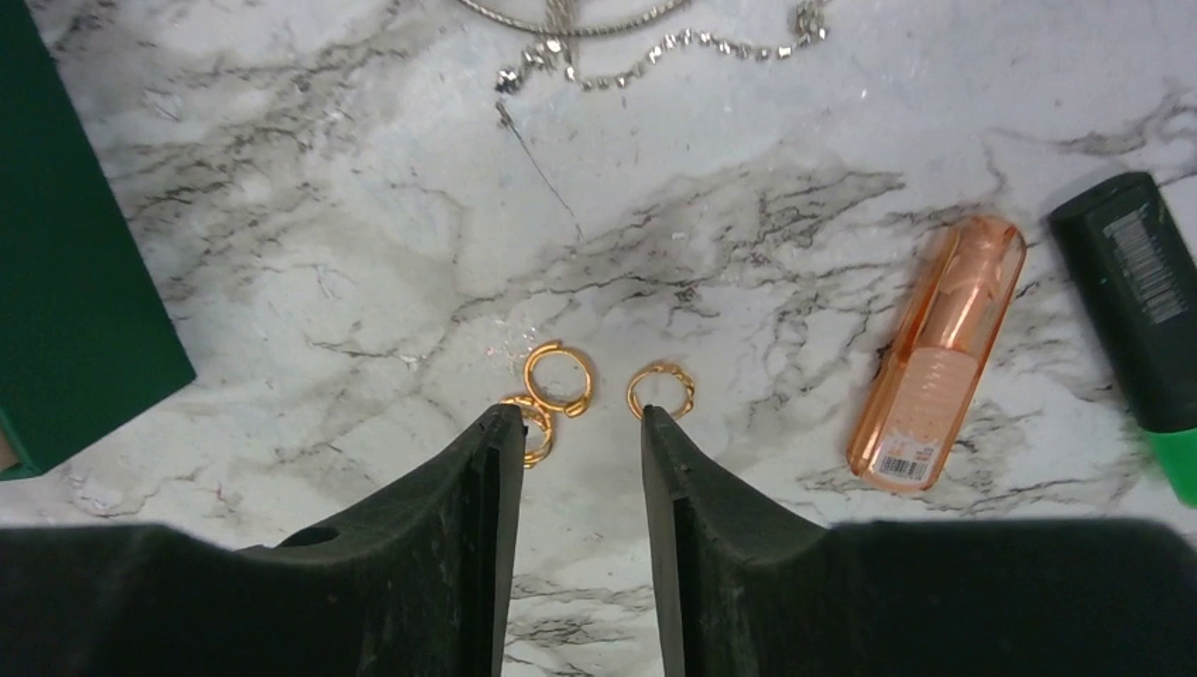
What's the distance to the orange marker from the camera position, in inches? Number only. -> 6.8
Give me the depth of the black-and-green highlighter. (Unit: inches) Number only. -> 6.4
